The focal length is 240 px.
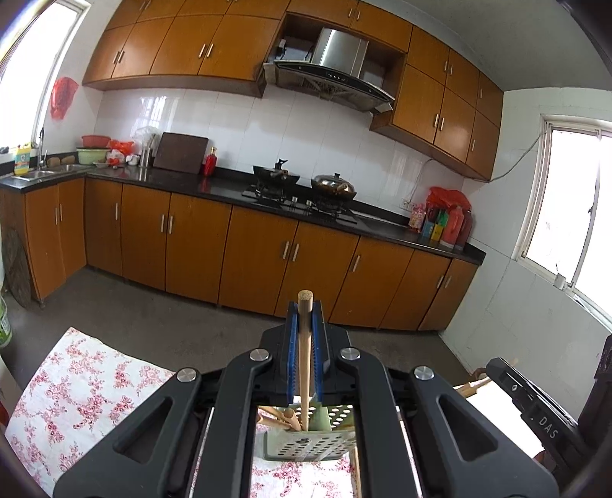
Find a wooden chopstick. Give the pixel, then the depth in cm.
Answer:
(305, 356), 11.8 cm

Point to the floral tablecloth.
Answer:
[88,395]

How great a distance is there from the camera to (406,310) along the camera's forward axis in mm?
1610

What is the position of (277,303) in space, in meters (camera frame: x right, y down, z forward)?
(-0.177, 0.342, 1.461)

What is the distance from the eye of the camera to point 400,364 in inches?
54.73

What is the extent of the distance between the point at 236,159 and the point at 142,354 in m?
1.447

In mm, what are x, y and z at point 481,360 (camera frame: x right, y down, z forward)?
(1361, 861, 1290)

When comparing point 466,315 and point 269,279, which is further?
point 466,315

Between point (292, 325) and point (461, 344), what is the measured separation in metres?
2.105

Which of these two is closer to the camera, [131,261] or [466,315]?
[131,261]

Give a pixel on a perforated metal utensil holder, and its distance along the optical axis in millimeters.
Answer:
(306, 446), 223 millimeters

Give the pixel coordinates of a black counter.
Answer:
[214, 188]

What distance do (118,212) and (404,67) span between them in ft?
6.952

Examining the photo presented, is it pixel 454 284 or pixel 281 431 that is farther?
pixel 454 284

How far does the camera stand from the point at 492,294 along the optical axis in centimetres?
137.2

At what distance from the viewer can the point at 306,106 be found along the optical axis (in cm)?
155.4

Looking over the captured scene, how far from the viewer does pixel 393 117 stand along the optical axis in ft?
4.298

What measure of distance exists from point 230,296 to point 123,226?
83.8 centimetres

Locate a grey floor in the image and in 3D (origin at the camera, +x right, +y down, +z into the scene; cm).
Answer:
(153,318), at (-91.1, 41.7, 116.1)

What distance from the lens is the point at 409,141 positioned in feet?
5.104

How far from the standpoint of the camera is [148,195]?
1117mm

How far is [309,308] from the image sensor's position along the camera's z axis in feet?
0.380
